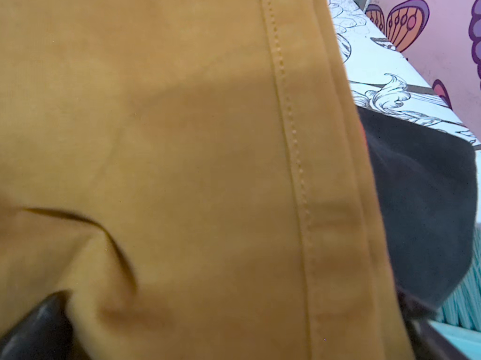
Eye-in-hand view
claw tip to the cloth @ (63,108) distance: 7 centimetres
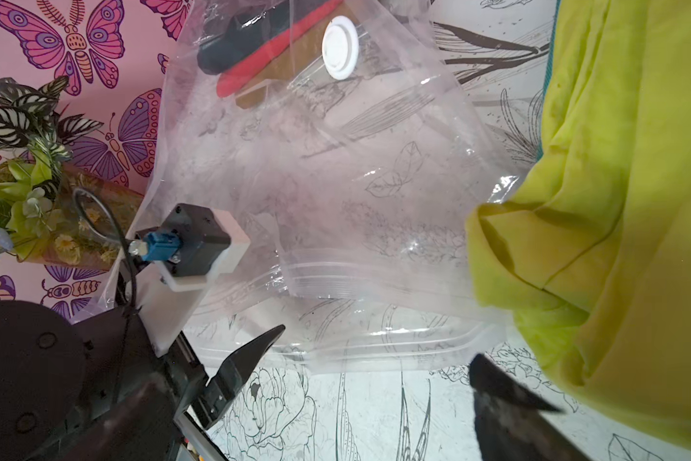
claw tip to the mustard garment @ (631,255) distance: 13 centimetres
